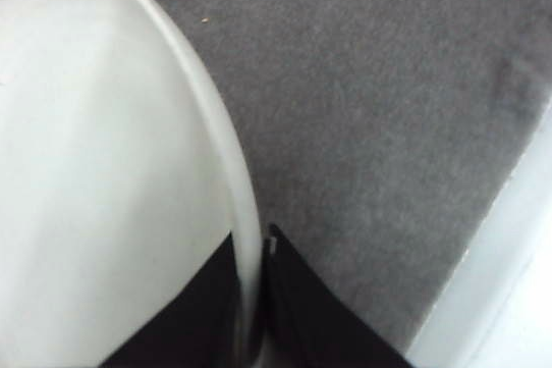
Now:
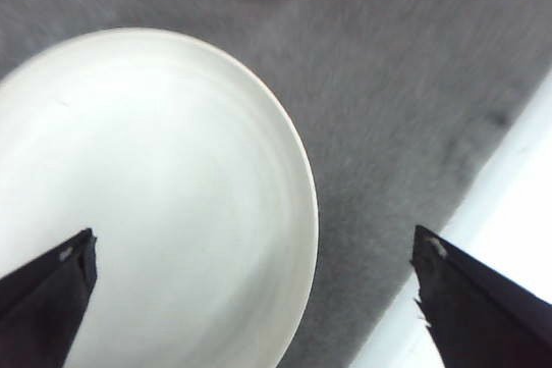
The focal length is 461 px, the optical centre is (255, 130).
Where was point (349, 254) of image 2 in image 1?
[375, 236]
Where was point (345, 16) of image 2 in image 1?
out of view
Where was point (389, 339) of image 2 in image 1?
[441, 343]
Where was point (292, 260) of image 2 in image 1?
hidden
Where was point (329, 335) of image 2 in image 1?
hidden
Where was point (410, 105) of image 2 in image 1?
[437, 22]
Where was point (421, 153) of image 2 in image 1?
[459, 87]
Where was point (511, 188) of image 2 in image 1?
out of view
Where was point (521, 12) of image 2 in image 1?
out of view
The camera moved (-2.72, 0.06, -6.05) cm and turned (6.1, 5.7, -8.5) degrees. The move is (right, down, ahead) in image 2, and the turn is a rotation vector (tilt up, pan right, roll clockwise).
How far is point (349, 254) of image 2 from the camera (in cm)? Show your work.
Same point in image 1: (375, 236)
Lens distortion: small
Without the rotation = (375, 236) rotated by (-6.1, -5.7, 8.5) degrees = (310, 300)
Parallax in y = 300 - 254 = 46 px
Pixels from centre = 300 - 130 = 170 px
Depth = (focal length · move down - pixels from centre · move ahead) / parallax = (461 · 0.06 - 170 · (-6.05)) / 46 = (27.66 - (-1028.5)) / 46 = 1056.16 / 46 = 23.0 cm
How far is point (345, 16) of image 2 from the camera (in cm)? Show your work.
Same point in image 1: out of view, so can't triangulate
Depth by eye ≈ 25.8 cm
